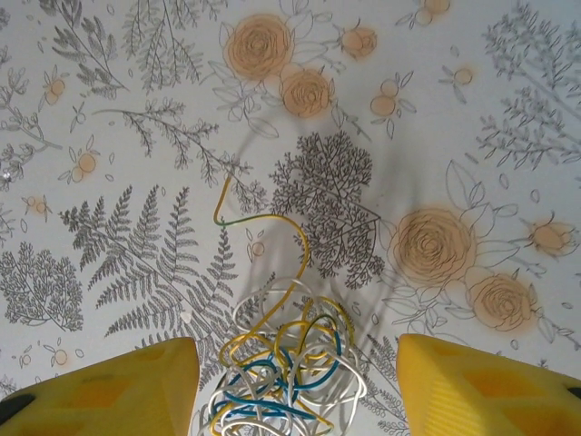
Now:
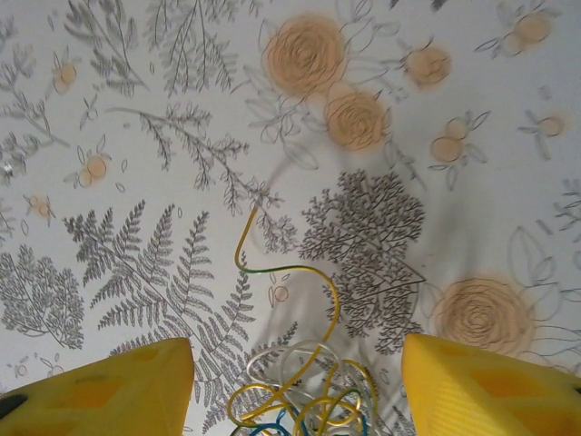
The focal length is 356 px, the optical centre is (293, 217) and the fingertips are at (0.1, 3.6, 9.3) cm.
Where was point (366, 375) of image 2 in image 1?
[340, 310]
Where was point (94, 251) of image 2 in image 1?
[89, 237]
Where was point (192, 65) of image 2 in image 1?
[164, 66]
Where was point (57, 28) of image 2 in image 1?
[46, 51]
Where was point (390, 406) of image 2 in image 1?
[365, 335]
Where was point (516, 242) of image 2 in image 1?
[450, 174]
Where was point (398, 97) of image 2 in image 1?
[338, 70]
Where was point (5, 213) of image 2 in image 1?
[6, 216]
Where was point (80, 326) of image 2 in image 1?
[79, 308]
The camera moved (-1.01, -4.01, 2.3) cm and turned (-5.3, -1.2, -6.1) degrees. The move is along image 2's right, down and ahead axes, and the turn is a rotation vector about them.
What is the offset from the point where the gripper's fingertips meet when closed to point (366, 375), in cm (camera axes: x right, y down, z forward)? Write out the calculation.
Same point in image 1: (340, 310)
Lens distortion: small
Corrected for the turn = (340, 310) rotated by (5.3, 1.2, 6.1) degrees = (338, 281)
Disparity in y = 281 − 375 = -94 px
Pixels from centre = 281 − 217 = 64 px
Depth = (focal length × move down − pixels from centre × move ahead) / disparity = (356 × (-4.01) − 64 × 2.3) / (-94) = (-1427.56 − 147.2) / (-94) = -1574.76 / (-94) = 16.8 cm
Right of the camera = (x − centre x) × depth / focal length = (366 − 293) × 16.8 / 356 = 3.4 cm
Down from the camera = (y − centre y) × depth / focal length = (375 − 217) × 16.8 / 356 = 7.5 cm
Offset = (right, down, depth) − fingertips = (3.4, 7.5, 16.8) − (0.1, 3.6, 9.3) = (3.3, 3.9, 7.5) cm
Between the fingers? no
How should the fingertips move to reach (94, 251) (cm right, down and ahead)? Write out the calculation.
Same point in image 1: (89, 237)
Lens distortion: small
Corrected for the turn = (89, 237) rotated by (5.3, 1.2, 6.1) degrees = (99, 183)
Disparity in y = 183 − 251 = -68 px
Pixels from centre = 183 − 217 = -34 px
Depth = (focal length × move down − pixels from centre × move ahead) / disparity = (356 × (-4.01) − (-34) × 2.3) / (-68) = (-1427.56 − (-78.2)) / (-68) = -1349.36 / (-68) = 19.8 cm
Right of the camera = (x − centre x) × depth / focal length = (94 − 293) × 19.8 / 356 = -11.1 cm
Down from the camera = (y − centre y) × depth / focal length = (251 − 217) × 19.8 / 356 = 1.9 cm
Offset = (right, down, depth) − fingertips = (-11.1, 1.9, 19.8) − (0.1, 3.6, 9.3) = (-11.2, -1.7, 10.5) cm
Between the fingers? no
